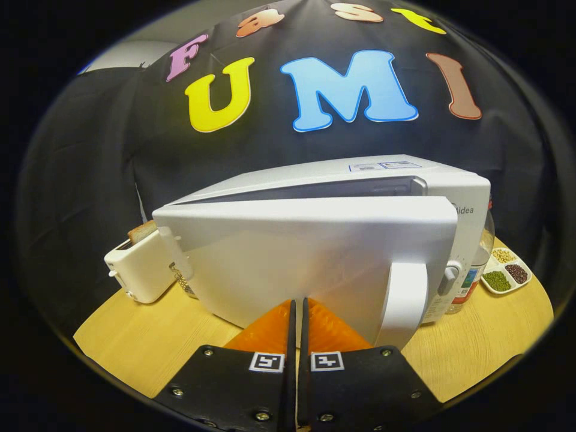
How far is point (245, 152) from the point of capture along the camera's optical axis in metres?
0.58

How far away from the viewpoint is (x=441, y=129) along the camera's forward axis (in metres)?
0.35

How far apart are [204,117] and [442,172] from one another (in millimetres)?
716

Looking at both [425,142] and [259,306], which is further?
[425,142]

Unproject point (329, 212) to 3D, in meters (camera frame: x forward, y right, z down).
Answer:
(0.106, 0.022, -0.002)

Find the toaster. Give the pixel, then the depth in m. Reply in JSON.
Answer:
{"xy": [144, 267], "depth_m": 0.374}

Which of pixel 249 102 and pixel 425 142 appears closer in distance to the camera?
pixel 425 142

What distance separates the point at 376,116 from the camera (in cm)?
41.0

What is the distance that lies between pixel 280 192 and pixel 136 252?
417 mm

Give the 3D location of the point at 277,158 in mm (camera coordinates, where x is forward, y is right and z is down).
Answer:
(565, -33, -199)

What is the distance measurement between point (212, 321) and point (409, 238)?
0.38 m

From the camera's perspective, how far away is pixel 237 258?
160 millimetres

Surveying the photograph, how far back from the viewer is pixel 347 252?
0.356 feet

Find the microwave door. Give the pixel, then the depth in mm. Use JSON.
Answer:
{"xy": [297, 264], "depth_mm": 130}

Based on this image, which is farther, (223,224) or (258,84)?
(258,84)

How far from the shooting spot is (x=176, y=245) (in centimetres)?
22.1

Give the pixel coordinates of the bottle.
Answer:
(474, 282)

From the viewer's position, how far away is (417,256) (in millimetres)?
90

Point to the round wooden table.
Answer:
(153, 342)

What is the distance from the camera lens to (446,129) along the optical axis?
0.34m

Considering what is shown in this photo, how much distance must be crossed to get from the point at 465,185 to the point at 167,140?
2.929 ft
